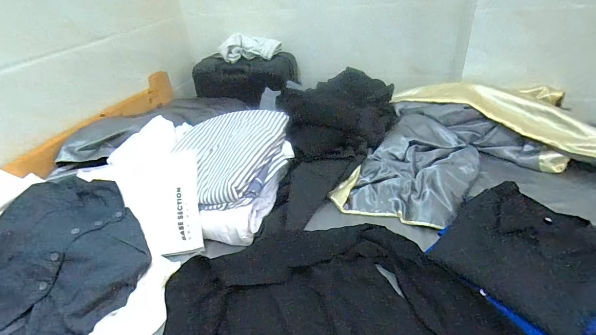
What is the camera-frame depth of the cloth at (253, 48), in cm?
142.4
